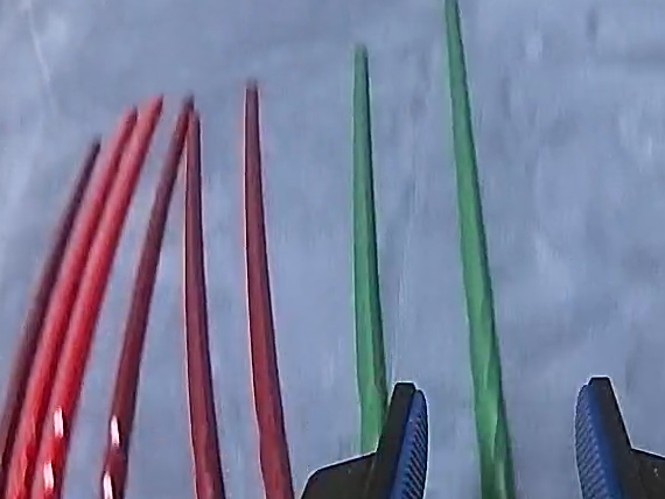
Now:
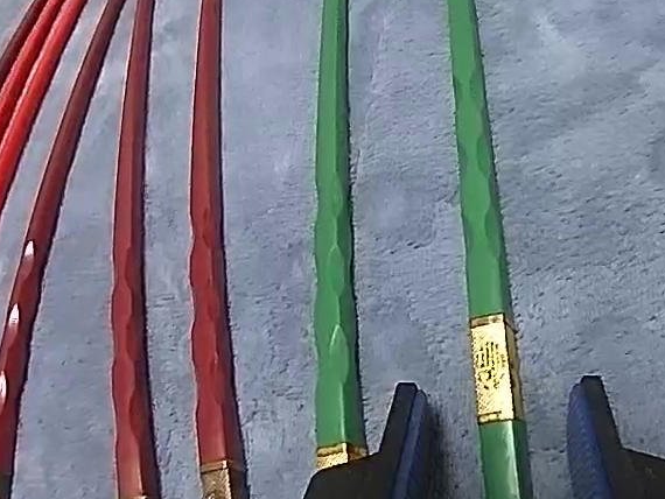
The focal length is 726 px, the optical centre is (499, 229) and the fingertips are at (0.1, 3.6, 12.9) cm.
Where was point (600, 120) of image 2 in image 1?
[585, 343]
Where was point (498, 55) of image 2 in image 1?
[502, 279]
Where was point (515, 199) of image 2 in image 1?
[518, 415]
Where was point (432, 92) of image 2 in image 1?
[449, 310]
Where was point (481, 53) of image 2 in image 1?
[488, 273]
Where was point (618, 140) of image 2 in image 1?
[600, 361]
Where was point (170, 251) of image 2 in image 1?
[240, 440]
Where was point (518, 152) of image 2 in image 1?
[520, 372]
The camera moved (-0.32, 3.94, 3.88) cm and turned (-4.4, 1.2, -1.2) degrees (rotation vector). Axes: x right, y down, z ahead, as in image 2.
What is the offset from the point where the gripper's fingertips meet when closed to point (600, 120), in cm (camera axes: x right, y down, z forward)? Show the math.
Same point in image 1: (585, 343)
Lens distortion: small
Without the rotation = (585, 343) rotated by (4.4, -1.2, 1.2) degrees = (567, 288)
Parallax in y = 288 - 120 = 168 px
Pixels from centre = 288 - 229 = 59 px
Depth = (focal length × move down - pixels from centre × move ahead) / parallax = (726 × 3.94 - 59 × 3.88) / 168 = (2860.44 - 228.92) / 168 = 2631.52 / 168 = 15.7 cm
Right of the camera = (x - centre x) × depth / focal length = (600 - 499) × 15.7 / 726 = 2.2 cm
Down from the camera = (y - centre y) × depth / focal length = (120 - 229) × 15.7 / 726 = -2.4 cm
Offset = (right, down, depth) - fingertips = (2.2, -2.4, 15.7) - (0.1, 3.6, 12.9) = (2.1, -6.0, 2.8) cm
Between the fingers? no
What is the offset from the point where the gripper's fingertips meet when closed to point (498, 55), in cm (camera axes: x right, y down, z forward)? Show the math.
Same point in image 1: (502, 279)
Lens distortion: small
Without the rotation = (502, 279) rotated by (4.4, -1.2, 1.2) degrees = (486, 223)
Parallax in y = 223 - 55 = 168 px
Pixels from centre = 223 - 229 = -6 px
Depth = (focal length × move down - pixels from centre × move ahead) / parallax = (726 × 3.94 - (-6) × 3.88) / 168 = (2860.44 - (-23.28)) / 168 = 2883.72 / 168 = 17.2 cm
Right of the camera = (x - centre x) × depth / focal length = (498 - 499) × 17.2 / 726 = 0.0 cm
Down from the camera = (y - centre y) × depth / focal length = (55 - 229) × 17.2 / 726 = -4.1 cm
Offset = (right, down, depth) - fingertips = (0.0, -4.1, 17.2) - (0.1, 3.6, 12.9) = (-0.1, -7.7, 4.3) cm
Between the fingers? no
